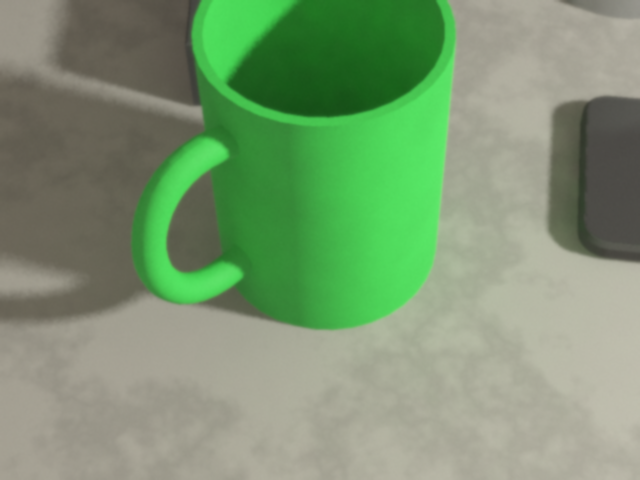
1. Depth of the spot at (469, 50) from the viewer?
47.7 centimeters
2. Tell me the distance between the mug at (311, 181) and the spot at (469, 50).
16.1 centimeters
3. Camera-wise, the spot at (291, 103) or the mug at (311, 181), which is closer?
The mug at (311, 181)
